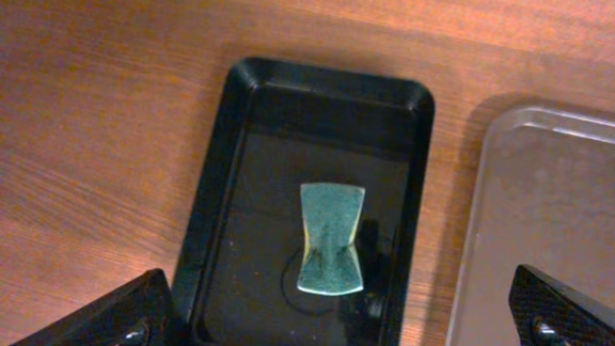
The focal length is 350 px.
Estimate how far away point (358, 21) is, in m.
0.363
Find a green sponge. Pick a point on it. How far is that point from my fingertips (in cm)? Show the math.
Where the fingertips would meet: at (338, 286), depth ≈ 9.5 cm
Green sponge: at (331, 277), depth ≈ 28.5 cm
Ahead = object depth − fingertip depth = 28.5 − 9.5 = 19.0 cm
Right of the fingertips ≈ -0.8 cm
Down from the fingertips ≈ 5.9 cm
Straight-line distance = √(ahead² + right² + down²) = √(19.0² + (-0.8)² + 5.9²) = 19.9 cm
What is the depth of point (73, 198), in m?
0.343
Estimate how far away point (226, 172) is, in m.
0.331
